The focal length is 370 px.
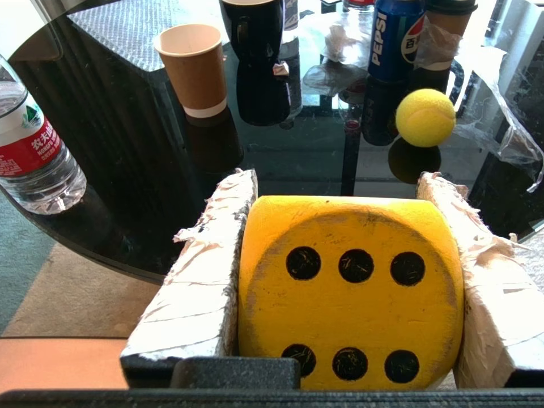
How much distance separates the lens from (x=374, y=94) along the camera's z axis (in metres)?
0.503

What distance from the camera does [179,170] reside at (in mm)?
429

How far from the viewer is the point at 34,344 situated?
492mm

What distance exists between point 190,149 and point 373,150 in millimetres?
222

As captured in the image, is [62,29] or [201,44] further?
[62,29]

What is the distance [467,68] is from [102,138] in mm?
524

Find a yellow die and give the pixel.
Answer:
(348, 289)

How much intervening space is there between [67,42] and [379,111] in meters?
0.543

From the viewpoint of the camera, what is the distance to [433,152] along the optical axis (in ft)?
1.374

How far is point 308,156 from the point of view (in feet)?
1.412

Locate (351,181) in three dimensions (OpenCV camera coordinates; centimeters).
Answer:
(8.8, -2.5, 39.7)

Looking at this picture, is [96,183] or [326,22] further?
[326,22]

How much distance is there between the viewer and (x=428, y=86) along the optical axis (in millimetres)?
506

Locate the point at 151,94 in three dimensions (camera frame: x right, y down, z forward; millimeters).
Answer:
(-169, -155, 533)

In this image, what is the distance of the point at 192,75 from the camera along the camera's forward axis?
1.447 feet

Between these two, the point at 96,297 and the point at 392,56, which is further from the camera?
the point at 96,297

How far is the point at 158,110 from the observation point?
1.660 feet

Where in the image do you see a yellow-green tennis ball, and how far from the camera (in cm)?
[425, 117], 38.3 cm

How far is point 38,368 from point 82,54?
471 mm
